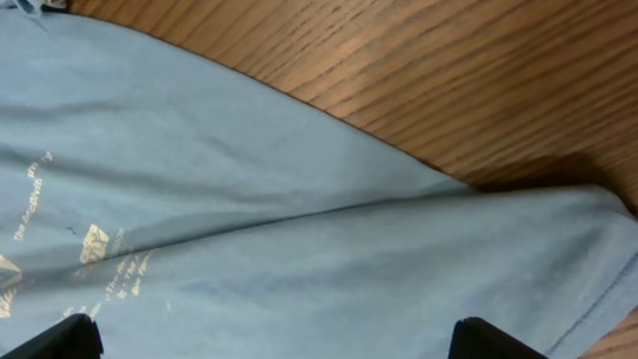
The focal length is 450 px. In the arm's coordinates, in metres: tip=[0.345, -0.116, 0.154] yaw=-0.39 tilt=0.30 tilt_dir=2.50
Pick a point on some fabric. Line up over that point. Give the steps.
Fabric: at (79, 175)
Where the gripper would land: (363, 139)
Gap right in the image ≈ -0.192 m
Gap up in the image ≈ -0.042 m
Image right, in the arm's axes = (cos(yaw), sin(yaw)) = (cos(-0.39), sin(-0.39)) = (0.925, -0.380)
Image up, in the arm's axes = (-sin(yaw), cos(yaw)) = (0.380, 0.925)
Move = gap right * image right + gap up * image up = -0.192 * (0.925, -0.380) + (-0.042) * (0.380, 0.925) = (-0.194, 0.034) m
New position = tip + move = (0.345, -0.116) + (-0.194, 0.034) = (0.151, -0.082) m
Length of the move = sqrt((-0.194)^2 + 0.034^2) = 0.197 m
Lined up already (within 0.02 m)? 0.197 >= 0.02, so no
